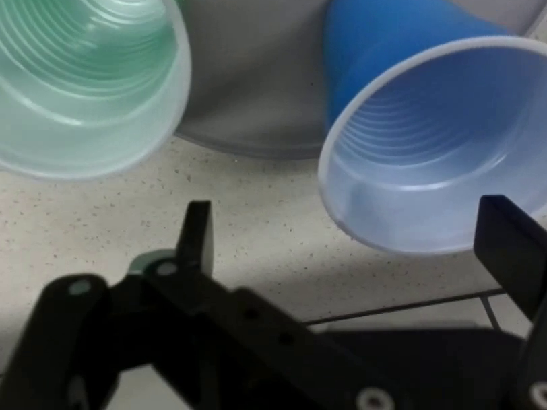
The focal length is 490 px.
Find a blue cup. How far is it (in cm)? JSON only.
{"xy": [461, 122], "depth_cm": 19.7}
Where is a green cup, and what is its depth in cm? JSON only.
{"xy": [30, 33], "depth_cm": 18.5}
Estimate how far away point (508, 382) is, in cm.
7.6
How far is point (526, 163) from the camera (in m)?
0.177
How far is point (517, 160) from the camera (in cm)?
18.0
